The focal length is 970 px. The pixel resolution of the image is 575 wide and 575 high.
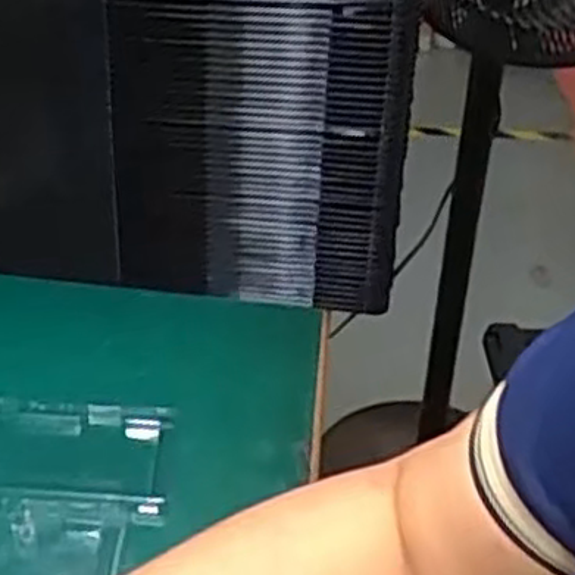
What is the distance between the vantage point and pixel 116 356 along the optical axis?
626mm

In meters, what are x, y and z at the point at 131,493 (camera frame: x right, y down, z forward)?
(-0.085, 0.111, 0.530)

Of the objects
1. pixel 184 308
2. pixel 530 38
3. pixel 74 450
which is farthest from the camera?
pixel 530 38

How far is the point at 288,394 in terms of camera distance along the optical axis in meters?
0.61

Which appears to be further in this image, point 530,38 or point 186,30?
point 530,38

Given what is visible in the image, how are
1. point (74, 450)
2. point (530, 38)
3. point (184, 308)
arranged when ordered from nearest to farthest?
point (74, 450) < point (184, 308) < point (530, 38)

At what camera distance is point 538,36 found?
3.109 ft

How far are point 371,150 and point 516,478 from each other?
0.973ft

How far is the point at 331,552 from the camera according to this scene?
402 millimetres

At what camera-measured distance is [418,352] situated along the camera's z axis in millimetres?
1544

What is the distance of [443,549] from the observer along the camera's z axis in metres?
0.39

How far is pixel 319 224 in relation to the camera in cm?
64.0

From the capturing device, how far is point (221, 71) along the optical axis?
0.60 m

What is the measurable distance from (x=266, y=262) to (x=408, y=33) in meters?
0.20

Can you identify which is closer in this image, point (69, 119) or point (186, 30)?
point (186, 30)

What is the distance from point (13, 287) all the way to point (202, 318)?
0.457ft

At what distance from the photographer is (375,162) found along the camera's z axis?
0.62 m

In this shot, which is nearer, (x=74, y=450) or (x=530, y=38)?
(x=74, y=450)

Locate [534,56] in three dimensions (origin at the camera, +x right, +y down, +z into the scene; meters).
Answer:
(0.242, -0.228, 0.967)

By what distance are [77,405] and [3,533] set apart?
96 millimetres

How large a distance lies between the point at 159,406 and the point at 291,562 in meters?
0.21

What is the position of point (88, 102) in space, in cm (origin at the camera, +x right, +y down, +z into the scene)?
(-15.3, -14.2, 72.4)

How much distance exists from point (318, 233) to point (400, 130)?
3.48 inches
